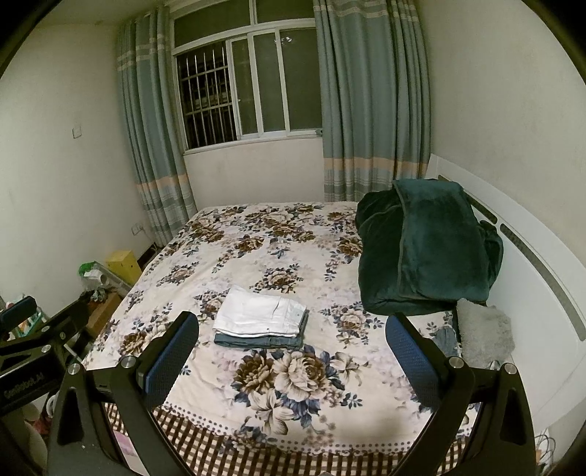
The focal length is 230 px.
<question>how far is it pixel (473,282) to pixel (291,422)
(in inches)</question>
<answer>They're about 33.1 in apart.</answer>
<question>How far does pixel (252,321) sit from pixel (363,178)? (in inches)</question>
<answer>They're about 53.4 in apart.</answer>
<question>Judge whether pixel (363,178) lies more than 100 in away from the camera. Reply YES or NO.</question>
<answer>NO.</answer>
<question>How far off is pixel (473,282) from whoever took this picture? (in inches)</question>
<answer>It's about 26.1 in away.</answer>
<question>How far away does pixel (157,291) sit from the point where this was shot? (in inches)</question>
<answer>Estimated at 44.9 in.</answer>
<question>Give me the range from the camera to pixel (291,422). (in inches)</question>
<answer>Its depth is about 22.5 in.</answer>
